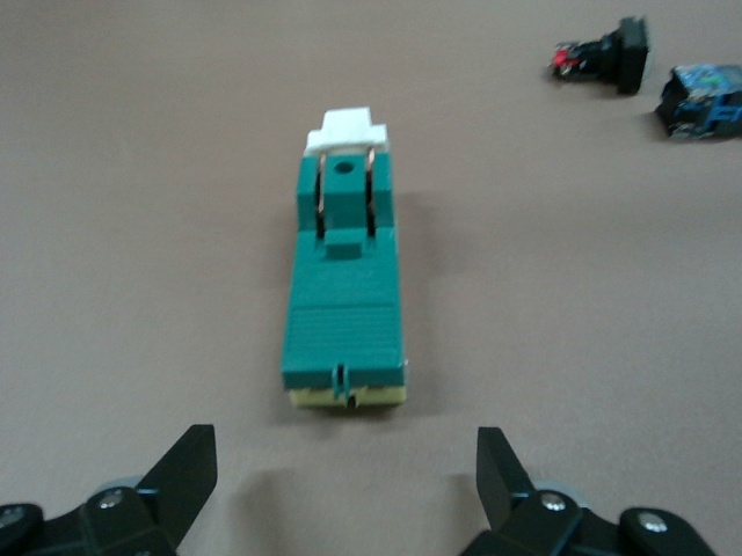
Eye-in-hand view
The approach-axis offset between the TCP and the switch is 0.7 inches.
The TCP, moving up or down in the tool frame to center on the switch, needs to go 2.3 inches up.
